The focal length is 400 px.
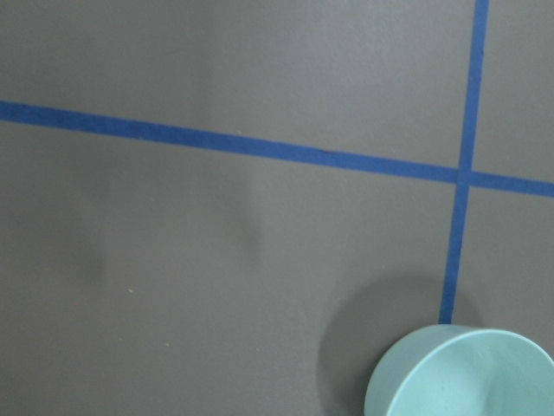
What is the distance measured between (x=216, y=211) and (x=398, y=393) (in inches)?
5.37

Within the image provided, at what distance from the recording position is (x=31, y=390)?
0.214 meters

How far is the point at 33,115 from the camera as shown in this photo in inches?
8.19

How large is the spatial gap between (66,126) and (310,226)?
0.145 metres

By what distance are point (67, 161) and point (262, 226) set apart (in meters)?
0.110

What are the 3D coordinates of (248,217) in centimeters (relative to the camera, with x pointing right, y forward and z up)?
(-1.7, 23.3, -0.4)

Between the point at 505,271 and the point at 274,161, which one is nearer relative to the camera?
the point at 274,161

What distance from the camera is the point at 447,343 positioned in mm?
211

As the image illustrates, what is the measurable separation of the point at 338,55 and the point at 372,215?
98 millimetres

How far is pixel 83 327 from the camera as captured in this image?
218mm

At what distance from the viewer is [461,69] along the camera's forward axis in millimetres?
256

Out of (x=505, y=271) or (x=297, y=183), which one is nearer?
(x=297, y=183)

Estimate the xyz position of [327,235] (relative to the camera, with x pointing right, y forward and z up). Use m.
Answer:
(0.031, 0.243, -0.015)

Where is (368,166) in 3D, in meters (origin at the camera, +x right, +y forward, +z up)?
(0.056, 0.246, 0.026)

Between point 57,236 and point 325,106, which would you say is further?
point 325,106

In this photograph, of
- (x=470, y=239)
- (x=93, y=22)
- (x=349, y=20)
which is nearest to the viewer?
(x=93, y=22)

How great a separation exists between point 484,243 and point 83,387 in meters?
0.258

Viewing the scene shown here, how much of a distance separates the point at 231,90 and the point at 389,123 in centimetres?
9.8

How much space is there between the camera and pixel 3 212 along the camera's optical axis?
20.7cm

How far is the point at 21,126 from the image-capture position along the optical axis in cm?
20.7

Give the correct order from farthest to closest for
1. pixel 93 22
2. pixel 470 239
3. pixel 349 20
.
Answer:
pixel 470 239, pixel 349 20, pixel 93 22

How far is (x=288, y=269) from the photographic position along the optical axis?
0.239 meters

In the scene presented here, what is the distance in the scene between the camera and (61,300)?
215mm
